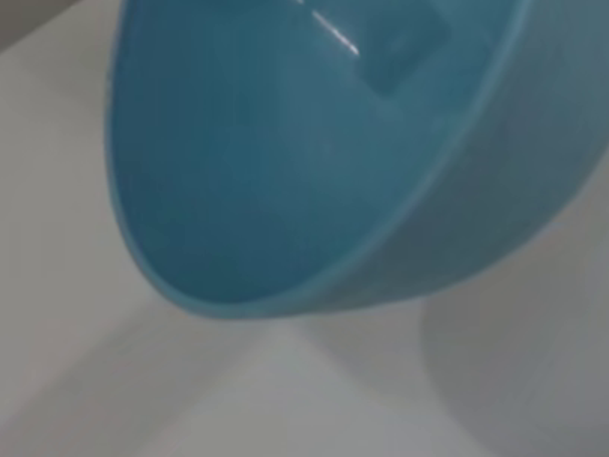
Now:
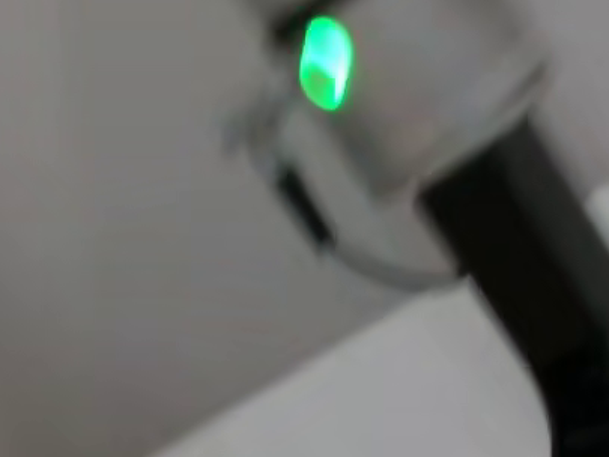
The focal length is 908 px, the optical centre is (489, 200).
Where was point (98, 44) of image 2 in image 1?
out of view
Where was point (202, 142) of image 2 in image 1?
out of view
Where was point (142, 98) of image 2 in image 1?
out of view
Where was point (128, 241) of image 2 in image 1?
out of view
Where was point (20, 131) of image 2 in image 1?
out of view
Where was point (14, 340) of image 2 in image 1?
out of view
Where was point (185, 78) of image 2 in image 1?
out of view
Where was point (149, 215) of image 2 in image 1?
out of view
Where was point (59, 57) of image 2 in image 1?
out of view
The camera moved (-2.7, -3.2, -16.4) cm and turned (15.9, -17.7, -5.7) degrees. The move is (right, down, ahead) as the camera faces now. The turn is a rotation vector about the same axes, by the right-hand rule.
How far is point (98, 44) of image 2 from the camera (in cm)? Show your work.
In image 1: out of view, so can't triangulate
Depth ≈ 86.8 cm
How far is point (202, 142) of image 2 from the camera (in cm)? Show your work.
In image 1: out of view, so can't triangulate
Depth ≈ 92.6 cm
